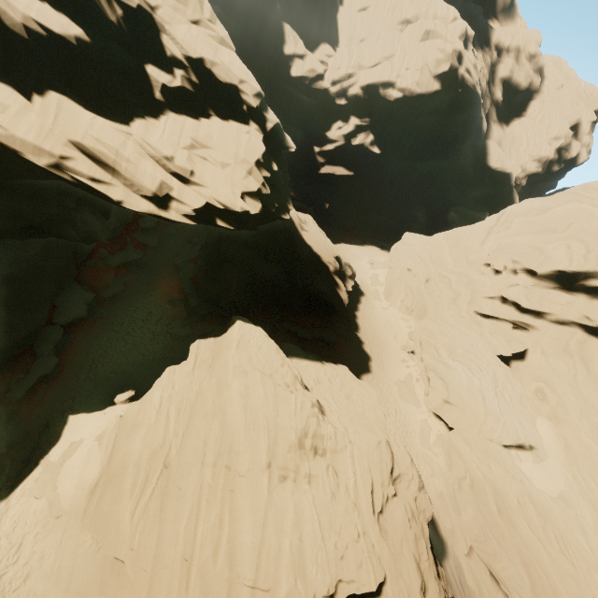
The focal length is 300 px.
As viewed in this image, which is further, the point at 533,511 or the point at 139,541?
the point at 533,511

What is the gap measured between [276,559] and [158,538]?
5002 mm

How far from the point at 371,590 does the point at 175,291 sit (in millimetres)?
26622

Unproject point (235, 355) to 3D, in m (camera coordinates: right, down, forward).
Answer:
(-3.49, 3.13, 16.56)

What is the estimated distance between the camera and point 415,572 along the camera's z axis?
14.4 m

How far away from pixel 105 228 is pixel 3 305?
683 centimetres

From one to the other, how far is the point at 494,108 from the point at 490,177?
1922cm

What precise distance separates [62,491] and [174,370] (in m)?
7.14

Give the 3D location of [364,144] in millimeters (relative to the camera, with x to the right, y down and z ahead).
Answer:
(12523, -29399, 56844)

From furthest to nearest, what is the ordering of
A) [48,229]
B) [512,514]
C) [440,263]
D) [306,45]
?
1. [306,45]
2. [440,263]
3. [512,514]
4. [48,229]

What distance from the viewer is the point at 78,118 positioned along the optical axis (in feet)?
43.6

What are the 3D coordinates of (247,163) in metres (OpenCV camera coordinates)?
(-3.09, -8.10, 17.81)

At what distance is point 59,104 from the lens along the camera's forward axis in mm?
13125

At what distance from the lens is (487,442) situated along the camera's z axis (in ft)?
86.8

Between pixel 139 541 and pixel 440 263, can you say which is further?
pixel 440 263

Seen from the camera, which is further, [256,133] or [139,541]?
[256,133]

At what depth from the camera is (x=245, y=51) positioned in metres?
47.5

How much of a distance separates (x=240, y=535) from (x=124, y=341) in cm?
1738

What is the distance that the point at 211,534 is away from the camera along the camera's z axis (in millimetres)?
12227

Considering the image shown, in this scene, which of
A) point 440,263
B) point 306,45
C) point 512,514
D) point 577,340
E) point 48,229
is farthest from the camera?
point 306,45

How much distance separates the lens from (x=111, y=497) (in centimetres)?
1377

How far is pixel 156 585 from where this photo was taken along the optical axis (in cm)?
1195

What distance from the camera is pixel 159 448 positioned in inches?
570
